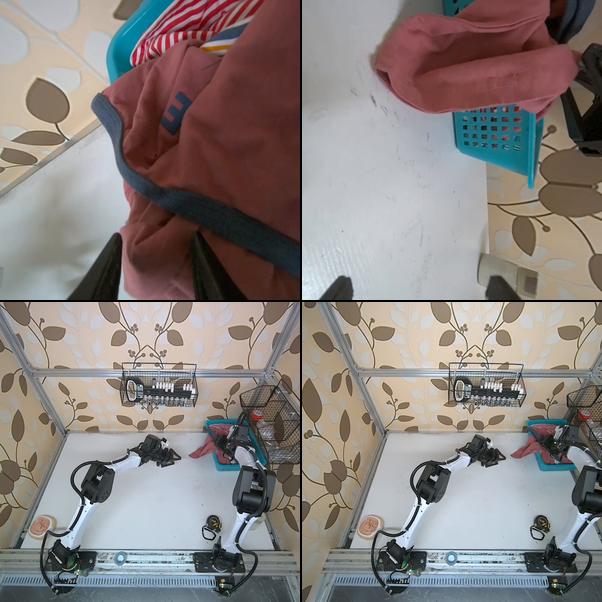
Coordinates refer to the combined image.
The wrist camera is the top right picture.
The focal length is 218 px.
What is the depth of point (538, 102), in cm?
20.9
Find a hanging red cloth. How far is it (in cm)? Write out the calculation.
Location: (474, 67)
Opposite edges: (402, 100), (549, 35)
Size in the image = sqrt((549 - 402)^2 + (100 - 35)^2) = 161 px
Physical size: about 14.5 cm
Distance = focal length * physical size / size in the image = 218 * 14.5 / 161 = 19.6 cm
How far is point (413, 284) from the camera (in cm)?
23.8
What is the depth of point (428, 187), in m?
0.255
